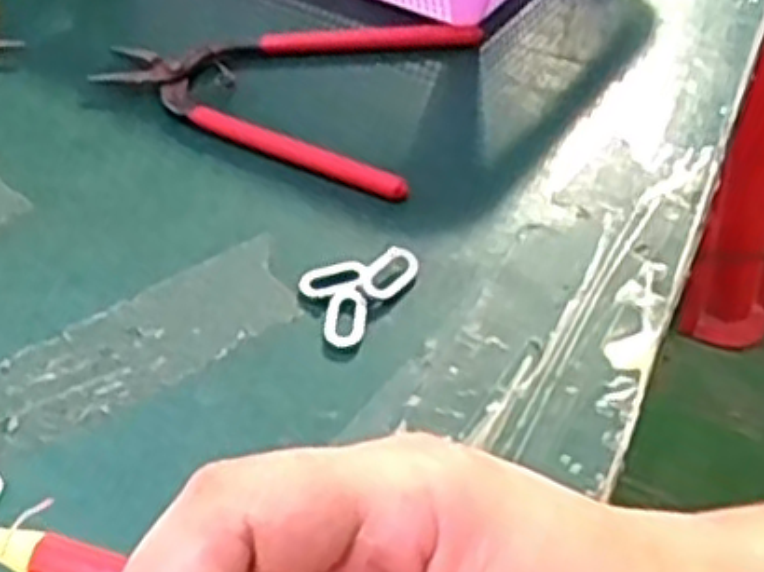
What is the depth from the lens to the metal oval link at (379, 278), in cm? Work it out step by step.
Edge pixels: (365, 294), (414, 254)
Actual size across the line of sight ≈ 2.2 cm
Apparent size = √((414 - 365)² + (294 - 254)²) = 63 px
Focal length ≈ 1130 px
Depth = focal length × actual size / apparent size = 1130 × 2.2 / 63 = 39.5 cm
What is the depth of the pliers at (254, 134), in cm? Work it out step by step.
Edge pixels: (89, 76), (406, 196)
Actual size across the line of sight ≈ 14.8 cm
Apparent size = √((406 - 89)² + (196 - 76)²) = 339 px
Depth = focal length × actual size / apparent size = 1130 × 14.8 / 339 = 49.3 cm
